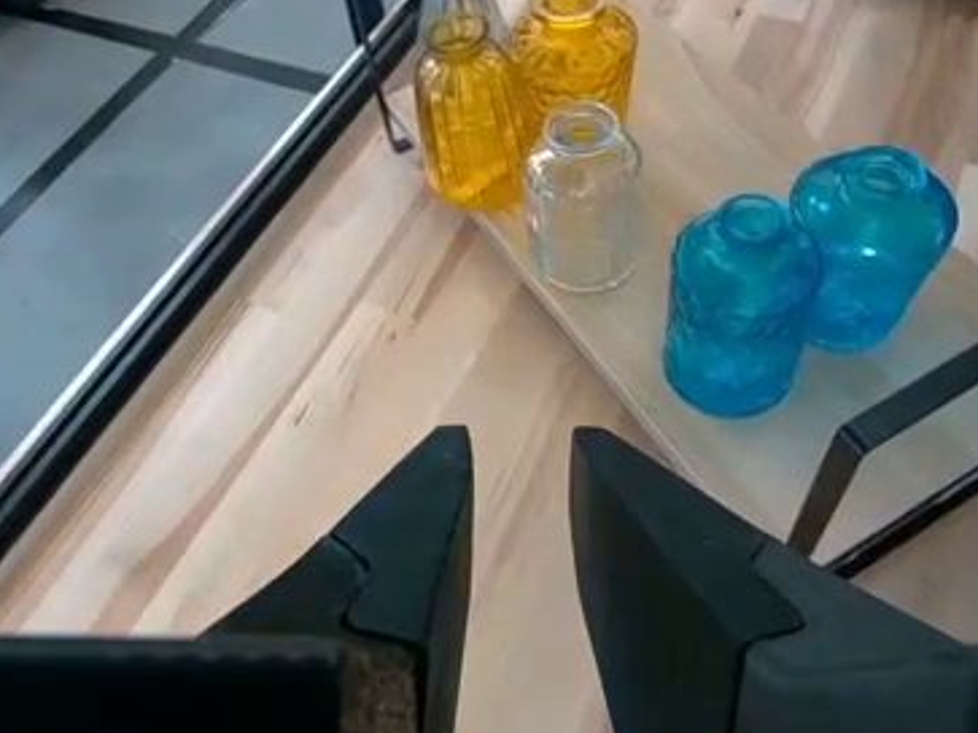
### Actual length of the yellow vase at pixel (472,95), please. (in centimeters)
Roughly 10.9 cm.

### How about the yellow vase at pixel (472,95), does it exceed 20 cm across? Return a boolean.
False

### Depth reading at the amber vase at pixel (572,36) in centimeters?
Roughly 47.2 cm.

